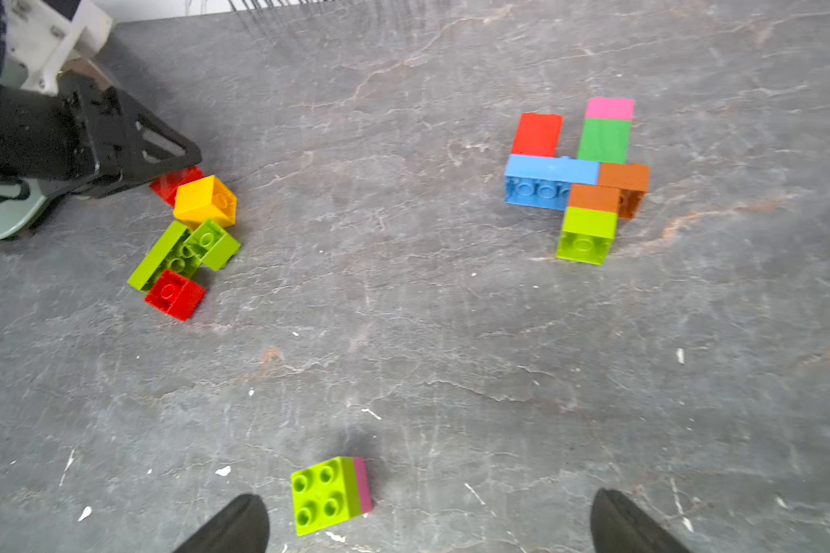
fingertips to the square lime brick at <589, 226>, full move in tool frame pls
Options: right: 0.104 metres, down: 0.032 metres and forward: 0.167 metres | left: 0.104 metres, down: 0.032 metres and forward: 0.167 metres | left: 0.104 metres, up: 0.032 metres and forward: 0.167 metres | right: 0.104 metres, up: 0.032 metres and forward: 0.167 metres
right: 0.104 metres, up: 0.032 metres and forward: 0.167 metres
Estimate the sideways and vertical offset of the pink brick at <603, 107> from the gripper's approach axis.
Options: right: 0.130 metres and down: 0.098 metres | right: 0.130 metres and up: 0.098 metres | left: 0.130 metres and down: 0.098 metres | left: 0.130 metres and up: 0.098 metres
right: 0.130 metres and up: 0.098 metres
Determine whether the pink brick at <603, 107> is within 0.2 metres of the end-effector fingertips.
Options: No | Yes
No
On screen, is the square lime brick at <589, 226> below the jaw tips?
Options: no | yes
no
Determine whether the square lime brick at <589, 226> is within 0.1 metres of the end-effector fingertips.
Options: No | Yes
No
